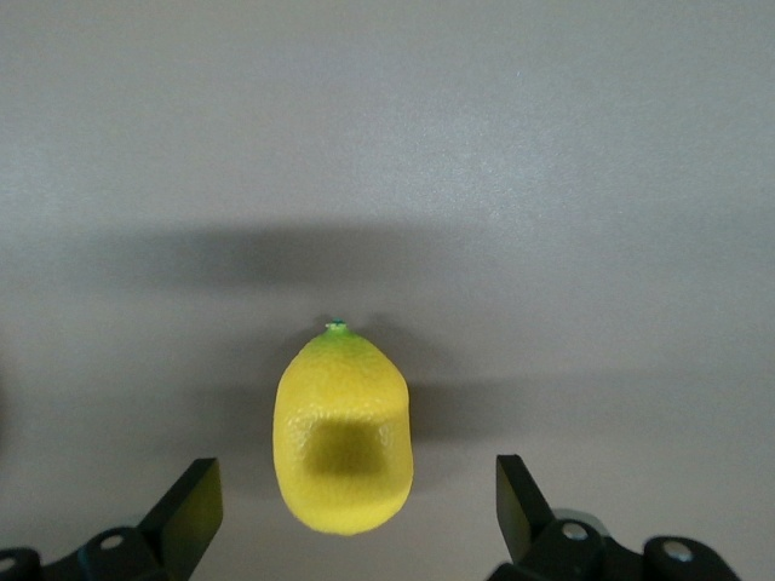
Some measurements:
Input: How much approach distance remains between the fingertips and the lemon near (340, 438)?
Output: About 14 mm.
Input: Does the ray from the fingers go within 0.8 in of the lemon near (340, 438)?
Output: Yes.
